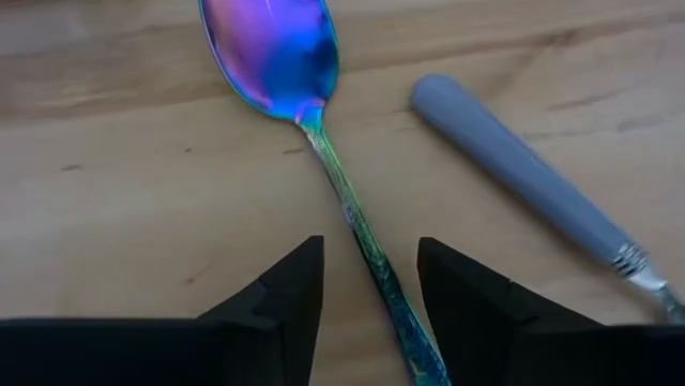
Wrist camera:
### In which direction, rightward or leftward from the camera, would a sideways sweep of the grey-handled silver spoon at 514,171 bring it into contact with the iridescent purple-blue spoon at 276,53?
leftward

### If a banner gradually covered the image from the top down, which of the grey-handled silver spoon at 514,171 or the iridescent purple-blue spoon at 276,53 would be hidden first?
the iridescent purple-blue spoon

### Which direction, left or right, is a sideways-moving arm going if it passes over the iridescent purple-blue spoon at 276,53 before the grey-handled silver spoon at 514,171?
right

